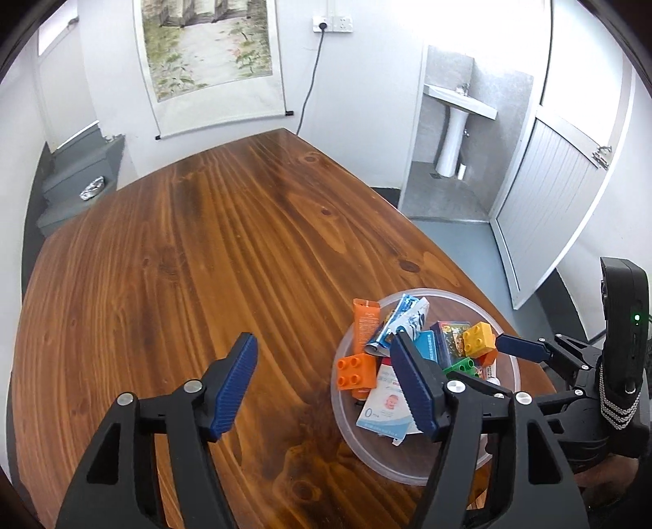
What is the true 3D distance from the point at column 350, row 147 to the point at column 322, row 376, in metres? Close to 1.189 metres.
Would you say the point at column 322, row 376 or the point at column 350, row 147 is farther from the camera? The point at column 350, row 147, by depth.
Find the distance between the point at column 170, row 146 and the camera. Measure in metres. About 1.079 metres from the camera.
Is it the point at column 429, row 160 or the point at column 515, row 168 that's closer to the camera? The point at column 515, row 168 is closest.
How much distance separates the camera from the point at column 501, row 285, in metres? It's about 1.186 metres away.
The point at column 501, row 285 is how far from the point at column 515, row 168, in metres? ~0.758 metres
